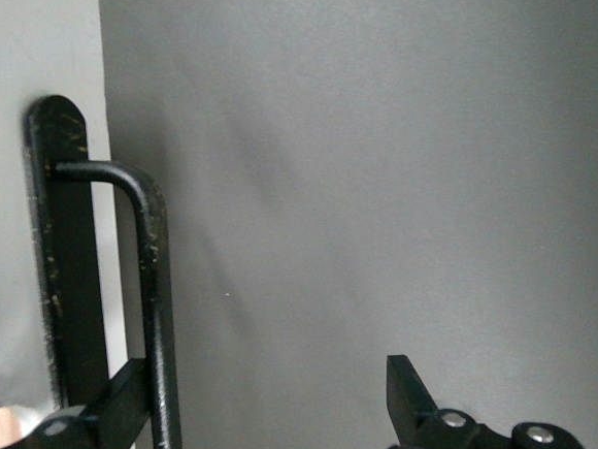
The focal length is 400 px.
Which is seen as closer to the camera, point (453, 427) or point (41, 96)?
point (453, 427)

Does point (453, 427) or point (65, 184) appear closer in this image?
point (453, 427)

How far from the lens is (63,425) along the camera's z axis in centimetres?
10.3

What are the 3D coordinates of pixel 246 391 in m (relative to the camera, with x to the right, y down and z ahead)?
(-0.040, 0.128, 0.304)

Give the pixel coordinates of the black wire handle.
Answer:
(155, 309)

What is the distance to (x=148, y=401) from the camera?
0.143 meters

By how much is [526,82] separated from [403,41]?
3.33 inches

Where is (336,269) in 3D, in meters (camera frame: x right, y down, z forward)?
(0.027, 0.033, 0.286)

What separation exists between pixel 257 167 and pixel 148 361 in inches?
6.77

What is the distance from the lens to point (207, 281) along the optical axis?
0.292 meters

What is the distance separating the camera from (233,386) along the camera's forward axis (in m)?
0.304

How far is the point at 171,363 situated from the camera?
0.133 metres

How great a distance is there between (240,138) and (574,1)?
0.754 ft

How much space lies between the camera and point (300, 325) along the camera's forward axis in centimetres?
29.4

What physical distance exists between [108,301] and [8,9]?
102 mm

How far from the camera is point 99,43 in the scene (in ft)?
0.500

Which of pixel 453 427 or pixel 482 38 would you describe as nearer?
pixel 453 427

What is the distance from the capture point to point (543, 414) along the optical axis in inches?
11.63
